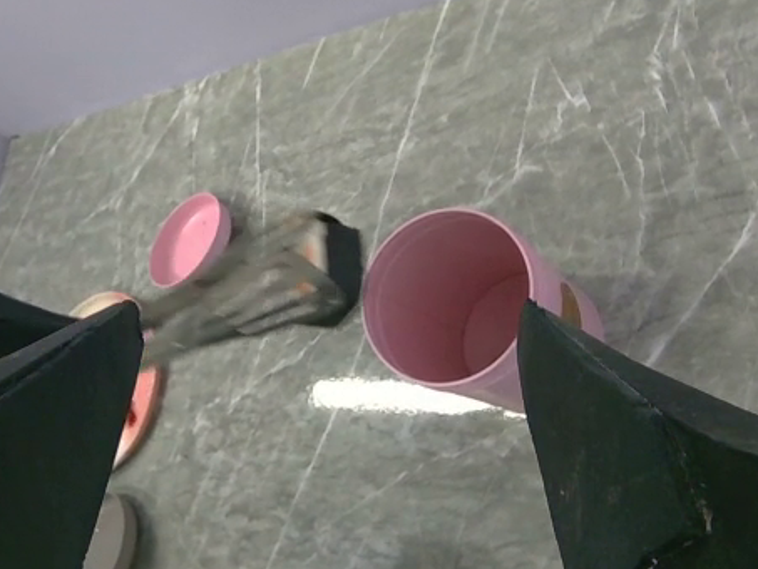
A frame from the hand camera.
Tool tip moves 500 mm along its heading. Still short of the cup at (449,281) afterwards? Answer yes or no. No.
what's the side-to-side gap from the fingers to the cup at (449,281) Right 75 mm.
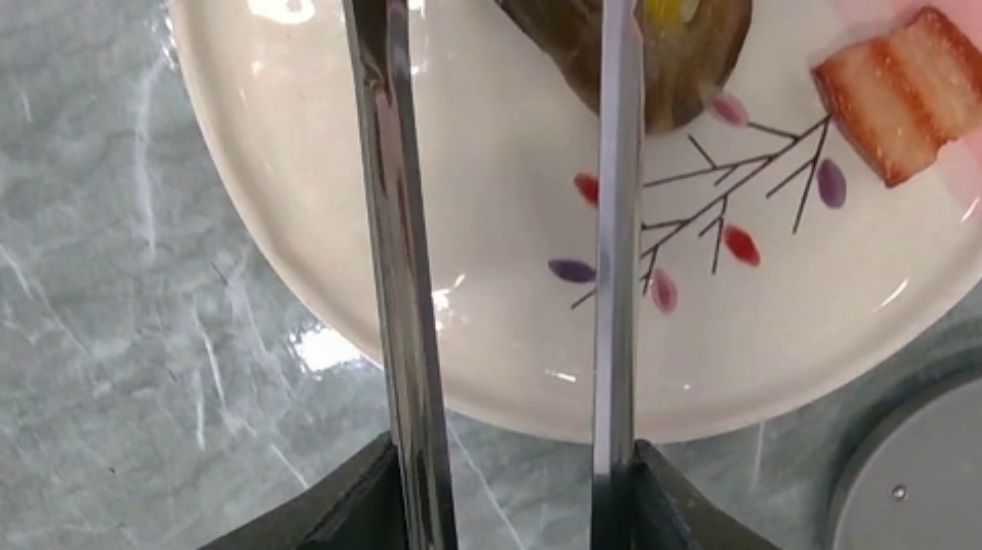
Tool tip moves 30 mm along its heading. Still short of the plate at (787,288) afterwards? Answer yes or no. Yes.
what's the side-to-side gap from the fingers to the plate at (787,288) Right 67 mm.
